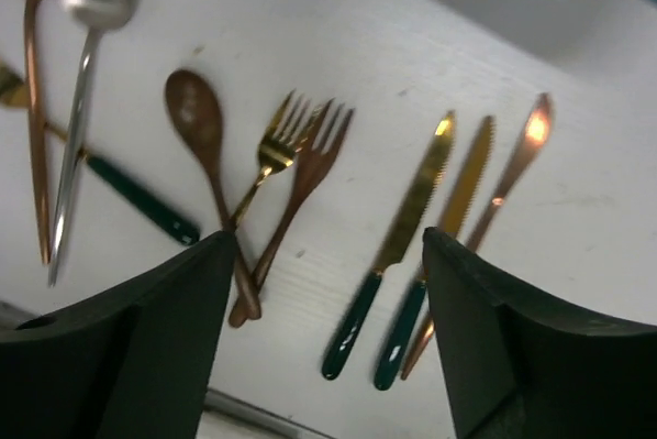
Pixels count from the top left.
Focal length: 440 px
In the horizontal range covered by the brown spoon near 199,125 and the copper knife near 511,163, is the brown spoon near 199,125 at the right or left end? left
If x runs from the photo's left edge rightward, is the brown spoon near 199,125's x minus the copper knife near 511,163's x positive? no
